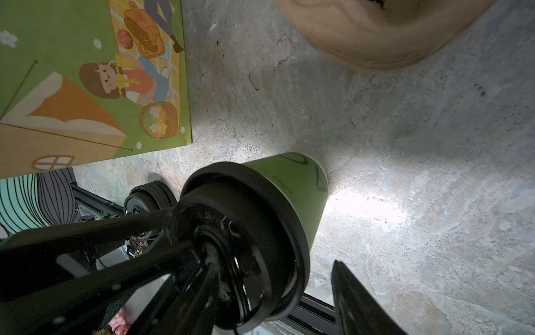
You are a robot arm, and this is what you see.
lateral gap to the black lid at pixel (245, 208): 1.3 cm left
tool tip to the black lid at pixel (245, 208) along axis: 1.0 cm
